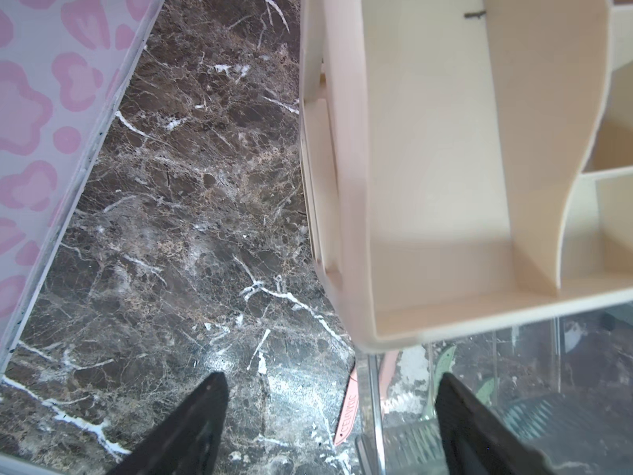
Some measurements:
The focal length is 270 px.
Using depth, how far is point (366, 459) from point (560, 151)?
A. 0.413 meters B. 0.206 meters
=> A
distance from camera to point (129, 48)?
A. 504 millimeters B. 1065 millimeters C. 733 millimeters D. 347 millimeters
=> D
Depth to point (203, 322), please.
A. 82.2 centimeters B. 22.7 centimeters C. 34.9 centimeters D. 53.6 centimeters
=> C
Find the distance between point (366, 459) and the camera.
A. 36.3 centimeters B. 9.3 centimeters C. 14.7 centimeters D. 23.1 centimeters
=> A
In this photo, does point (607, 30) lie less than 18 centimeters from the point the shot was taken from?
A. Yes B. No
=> A
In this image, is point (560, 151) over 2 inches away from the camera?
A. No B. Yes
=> B
